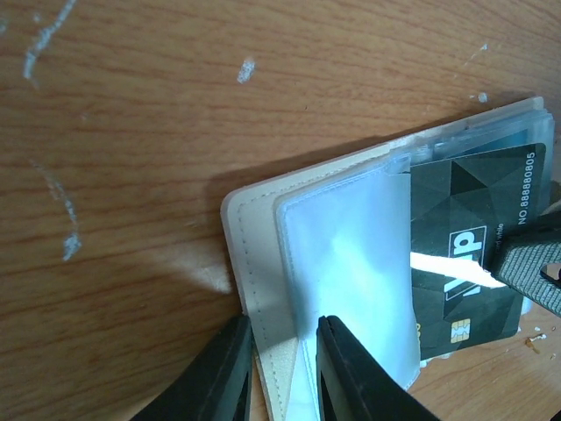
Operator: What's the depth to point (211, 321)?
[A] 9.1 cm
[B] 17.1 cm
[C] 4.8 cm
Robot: [A]
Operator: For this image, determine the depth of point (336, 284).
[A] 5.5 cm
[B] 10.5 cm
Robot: [B]
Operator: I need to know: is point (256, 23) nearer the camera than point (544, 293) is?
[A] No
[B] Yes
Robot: [B]
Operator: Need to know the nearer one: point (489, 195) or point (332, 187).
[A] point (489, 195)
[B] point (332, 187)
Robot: [B]
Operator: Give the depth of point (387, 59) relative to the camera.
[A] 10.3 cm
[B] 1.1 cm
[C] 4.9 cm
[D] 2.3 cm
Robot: [A]
